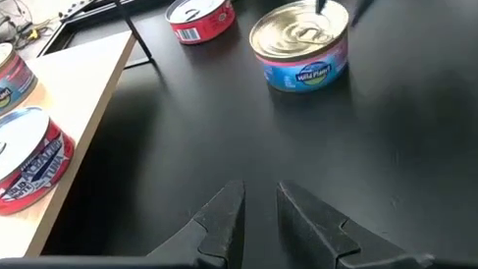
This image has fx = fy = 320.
Prompt: How far does the red-sided tin at pixel x=200, y=14 sit from the gold-lidded can at pixel x=298, y=38?
A: 12 in B: 7 in C: 4 in
Response: B: 7 in

Prompt: How broad is the gold-lidded can at pixel x=298, y=38? No need to be exact.
Response: 3 in

Prompt: the red-sided tin at pixel x=200, y=14 or the gold-lidded can at pixel x=298, y=38 nearer to camera
A: the gold-lidded can B: the red-sided tin
Response: A: the gold-lidded can

